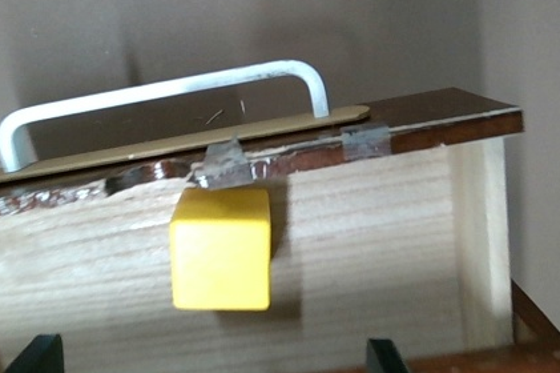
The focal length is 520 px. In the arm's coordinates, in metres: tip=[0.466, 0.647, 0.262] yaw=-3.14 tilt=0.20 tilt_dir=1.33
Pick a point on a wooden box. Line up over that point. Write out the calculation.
Wooden box: pixel (390, 208)
Spot straight below the gripper: (237, 233)
Gap right in the image ≈ 0.084 m
Gap up in the image ≈ -0.008 m, ignoring height (the point only appears above the landing spot because of the viewpoint)
Image right, in the arm's axes = (cos(yaw), sin(yaw)) = (cos(-3.14), sin(-3.14)) = (-1.000, -0.002)
Image up, in the arm's axes = (-sin(yaw), cos(yaw)) = (0.002, -1.000)
Move = gap right · image right + gap up · image up = 0.084 · (-1.000, -0.002) + (-0.008) · (0.002, -1.000) = (-0.084, 0.008) m
Goal = tip + move = (0.466, 0.647) + (-0.084, 0.008) = (0.382, 0.655) m
Distance to move = √((-0.084)² + 0.008²) = 0.084 m
Lined up before moving (within 0.02 m)? 0.084 ≥ 0.02, so no
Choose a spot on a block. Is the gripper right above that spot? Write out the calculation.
Block: pixel (218, 227)
Spot straight below the gripper: (237, 233)
Gap right in the image ≈ -0.009 m
Gap up in the image ≈ 0.003 m
Image right, in the arm's axes = (cos(yaw), sin(yaw)) = (cos(-3.14), sin(-3.14)) = (-1.000, -0.002)
Image up, in the arm's axes = (-sin(yaw), cos(yaw)) = (0.002, -1.000)
Move = gap right · image right + gap up · image up = -0.009 · (-1.000, -0.002) + 0.003 · (0.002, -1.000) = (0.009, -0.003) m
Goal = tip + move = (0.466, 0.647) + (0.009, -0.003) = (0.475, 0.644) m
Distance to move = √(0.009² + (-0.003)²) = 0.009 m
Lined up (within 0.02 m)? 0.009 < 0.02, so yes
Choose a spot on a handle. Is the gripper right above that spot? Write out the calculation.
Handle: pixel (12, 147)
Spot straight below the gripper: (237, 233)
Gap right in the image ≈ -0.113 m
Gap up in the image ≈ 0.037 m
Image right, in the arm's axes = (cos(yaw), sin(yaw)) = (cos(-3.14), sin(-3.14)) = (-1.000, -0.002)
Image up, in the arm's axes = (-sin(yaw), cos(yaw)) = (0.002, -1.000)
Move = gap right · image right + gap up · image up = -0.113 · (-1.000, -0.002) + 0.037 · (0.002, -1.000) = (0.113, -0.037) m
Goal = tip + move = (0.466, 0.647) + (0.113, -0.037) = (0.579, 0.610) m
Distance to move = √(0.113² + (-0.037)²) = 0.119 m
Lined up (within 0.02 m)? 0.119 ≥ 0.02, so no
